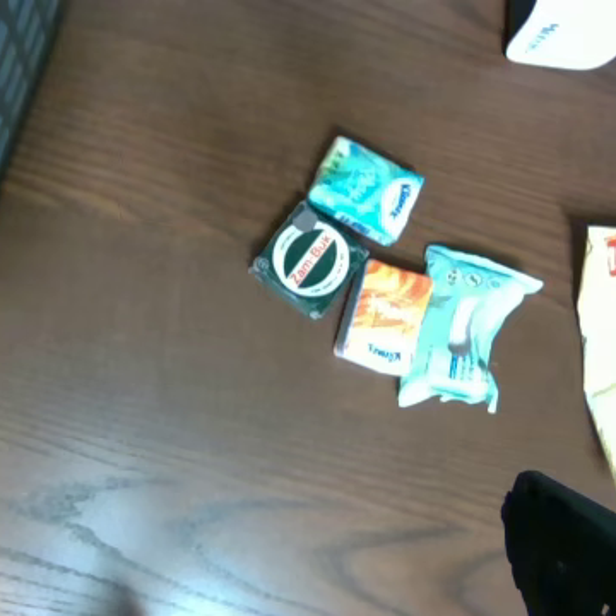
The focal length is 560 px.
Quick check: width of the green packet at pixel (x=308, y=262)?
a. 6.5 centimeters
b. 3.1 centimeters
a.
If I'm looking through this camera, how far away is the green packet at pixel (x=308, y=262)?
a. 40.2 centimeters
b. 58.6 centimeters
a.
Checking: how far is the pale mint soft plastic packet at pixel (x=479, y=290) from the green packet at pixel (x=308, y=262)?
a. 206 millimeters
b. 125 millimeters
b.
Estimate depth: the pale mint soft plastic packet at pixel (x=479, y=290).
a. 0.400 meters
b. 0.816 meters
a.
